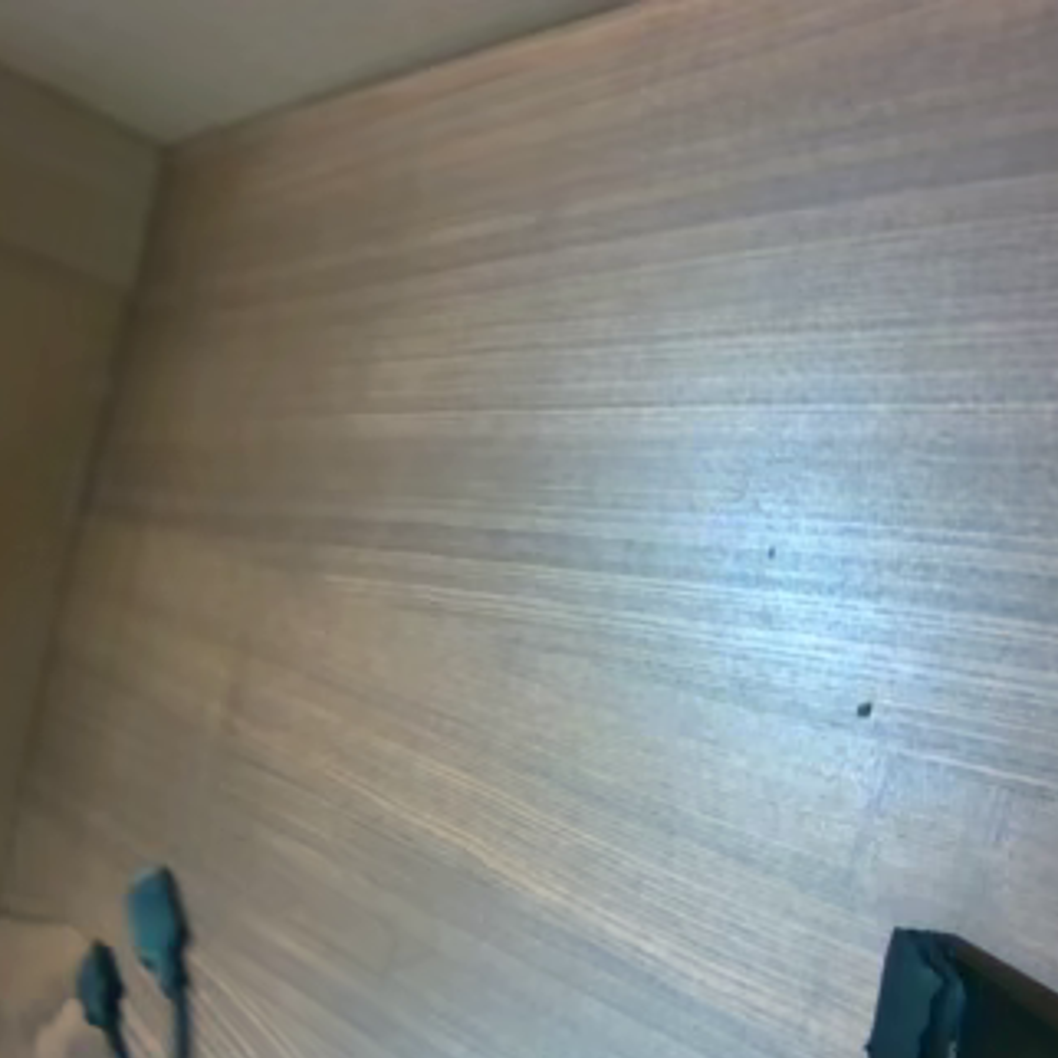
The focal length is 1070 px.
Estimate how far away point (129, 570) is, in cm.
73.0
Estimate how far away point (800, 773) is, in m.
0.353
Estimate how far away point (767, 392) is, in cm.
38.5
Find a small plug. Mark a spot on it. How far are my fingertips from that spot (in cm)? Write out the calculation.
Where the fingertips would meet: pixel (416, 980), depth ≈ 9.5 cm
Small plug: pixel (156, 901), depth ≈ 64.2 cm
Ahead = object depth - fingertip depth = 64.2 - 9.5 = 54.7 cm
Right of the fingertips ≈ -15.8 cm
Down from the fingertips ≈ 15.4 cm
Distance = sqrt(ahead^2 + right^2 + down^2) = sqrt(54.7^2 + (-15.8)^2 + 15.4^2) = 59.0 cm
